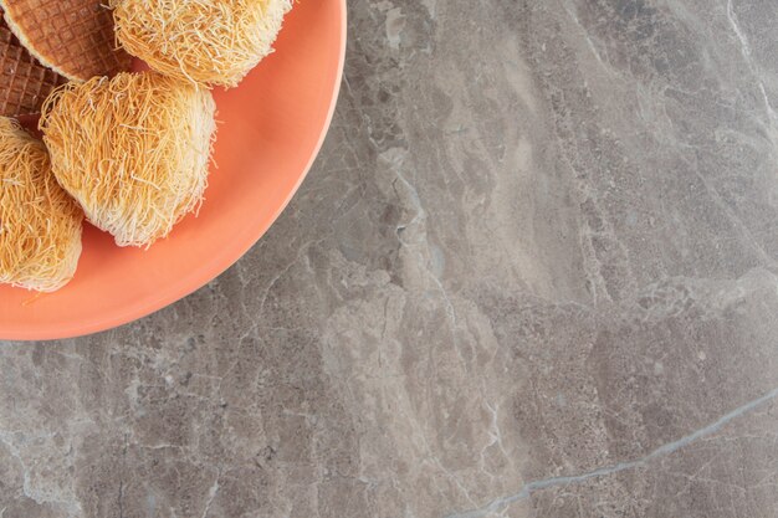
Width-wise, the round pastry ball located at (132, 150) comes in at 2.3 inches.
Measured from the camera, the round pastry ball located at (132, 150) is 15.2 inches away.
